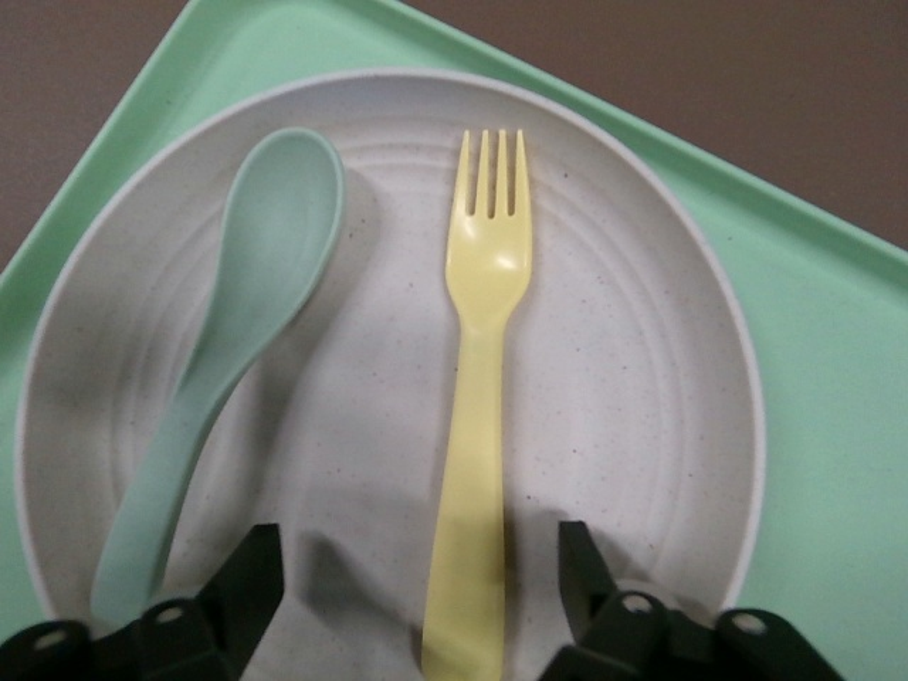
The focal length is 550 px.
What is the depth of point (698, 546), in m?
0.14
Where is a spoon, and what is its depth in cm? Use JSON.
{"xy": [285, 202], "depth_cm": 15.8}
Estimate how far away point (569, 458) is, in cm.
15.4
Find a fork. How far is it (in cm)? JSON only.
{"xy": [490, 234], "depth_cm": 16.0}
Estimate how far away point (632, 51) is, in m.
0.18
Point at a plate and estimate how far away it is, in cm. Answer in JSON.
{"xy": [634, 403], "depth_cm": 15.3}
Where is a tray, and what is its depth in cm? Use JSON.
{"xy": [820, 287], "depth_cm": 16.1}
